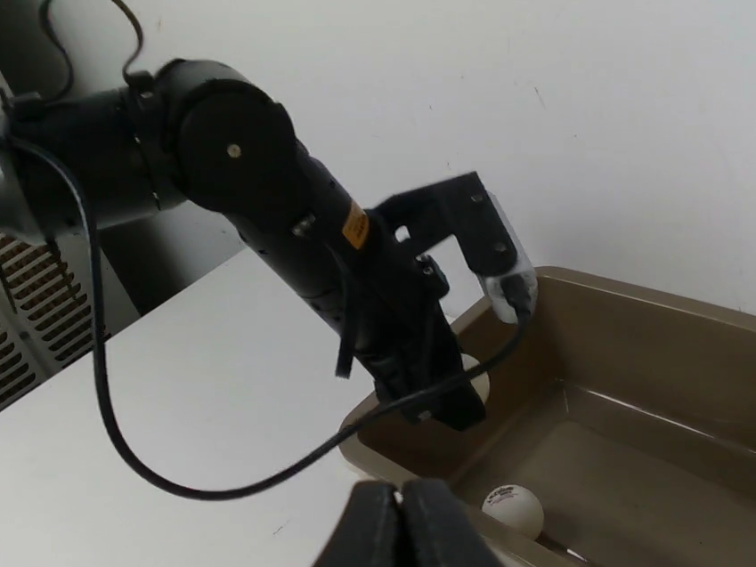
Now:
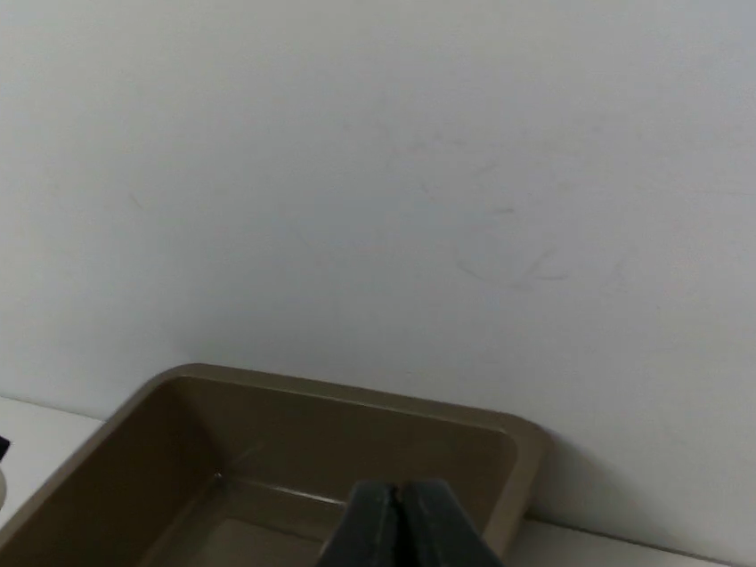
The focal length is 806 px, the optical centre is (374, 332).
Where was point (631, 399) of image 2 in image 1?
out of view
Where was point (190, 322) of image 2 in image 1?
[564, 228]
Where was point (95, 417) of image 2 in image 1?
hidden
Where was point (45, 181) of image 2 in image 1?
[458, 79]
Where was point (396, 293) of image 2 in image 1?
out of view
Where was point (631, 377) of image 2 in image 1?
out of view
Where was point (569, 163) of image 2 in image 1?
out of view
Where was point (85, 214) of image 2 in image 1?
[488, 113]
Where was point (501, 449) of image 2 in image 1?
out of view
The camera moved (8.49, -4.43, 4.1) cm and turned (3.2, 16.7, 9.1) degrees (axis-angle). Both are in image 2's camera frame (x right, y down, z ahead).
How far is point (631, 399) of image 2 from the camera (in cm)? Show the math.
In image 1: out of view, so can't triangulate
Estimated depth ≈ 44.1 cm
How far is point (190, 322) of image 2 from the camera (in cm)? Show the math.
In image 1: (564, 228)
Lens distortion: small
Corrected for the turn = (564, 228) rotated by (-3.2, -16.7, -9.1) degrees = (311, 266)
Disparity in x = 311 - 190 = 121 px
Pixels from centre = 311 - 374 = -63 px
Depth = (focal length * move right - pixels from centre * move ahead) / disparity = (806 * 8.49 - (-63) * 4.1) / 121 = (6842.94 - (-258.3)) / 121 = 7101.24 / 121 = 58.7 cm
